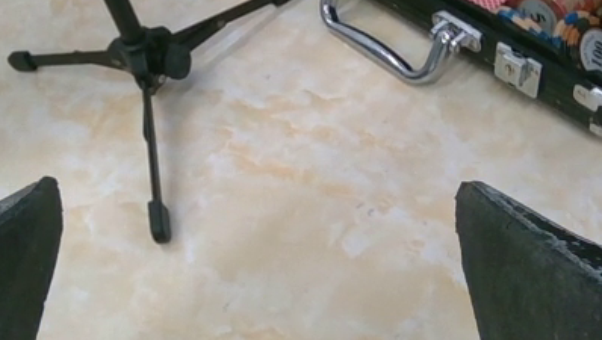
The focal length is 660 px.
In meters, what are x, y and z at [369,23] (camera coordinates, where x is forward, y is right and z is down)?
(0.434, 0.046, -0.099)

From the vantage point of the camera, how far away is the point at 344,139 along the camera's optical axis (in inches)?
14.95

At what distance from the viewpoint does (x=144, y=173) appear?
0.390 metres

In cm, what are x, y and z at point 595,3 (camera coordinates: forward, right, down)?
(36.3, 16.4, -9.3)

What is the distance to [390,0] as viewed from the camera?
41.5 centimetres

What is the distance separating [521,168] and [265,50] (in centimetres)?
18.3

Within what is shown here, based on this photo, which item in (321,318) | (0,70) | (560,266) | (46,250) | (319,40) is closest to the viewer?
(560,266)

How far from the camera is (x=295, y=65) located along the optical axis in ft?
1.389

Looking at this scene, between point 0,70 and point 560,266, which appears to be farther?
point 0,70

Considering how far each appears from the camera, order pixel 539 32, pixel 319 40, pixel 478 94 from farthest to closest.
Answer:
1. pixel 319 40
2. pixel 478 94
3. pixel 539 32

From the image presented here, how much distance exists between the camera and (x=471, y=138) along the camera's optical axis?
0.364 meters

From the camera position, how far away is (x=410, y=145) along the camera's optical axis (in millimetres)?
369

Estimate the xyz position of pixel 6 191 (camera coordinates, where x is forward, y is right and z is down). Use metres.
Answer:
(0.402, -0.183, 0.013)

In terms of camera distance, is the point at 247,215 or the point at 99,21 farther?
the point at 99,21

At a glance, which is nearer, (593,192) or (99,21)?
(593,192)

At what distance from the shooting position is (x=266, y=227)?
1.160 feet

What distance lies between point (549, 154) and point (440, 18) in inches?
3.82

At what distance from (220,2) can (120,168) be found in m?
0.156

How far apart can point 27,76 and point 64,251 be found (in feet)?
0.539

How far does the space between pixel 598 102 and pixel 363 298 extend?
14.9 centimetres

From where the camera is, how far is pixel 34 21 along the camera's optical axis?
0.505 meters

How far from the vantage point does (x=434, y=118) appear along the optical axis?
0.377m

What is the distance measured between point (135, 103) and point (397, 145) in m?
0.176
